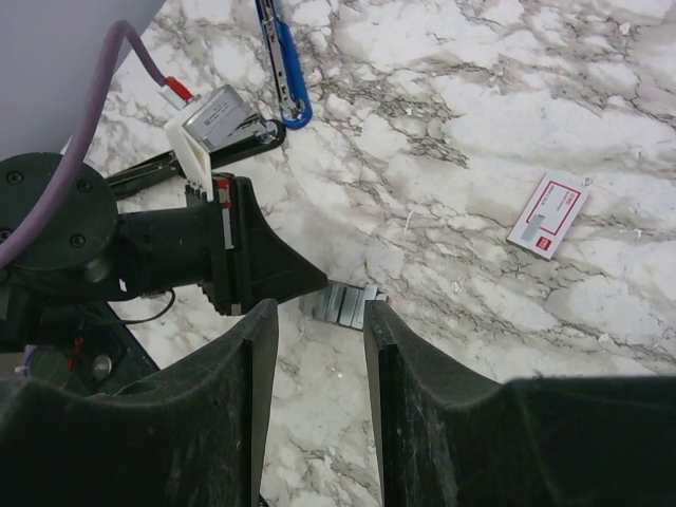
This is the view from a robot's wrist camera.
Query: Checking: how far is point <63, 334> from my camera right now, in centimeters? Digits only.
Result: 51.2
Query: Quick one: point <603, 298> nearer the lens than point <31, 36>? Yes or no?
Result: Yes
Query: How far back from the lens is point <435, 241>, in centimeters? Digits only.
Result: 39.5
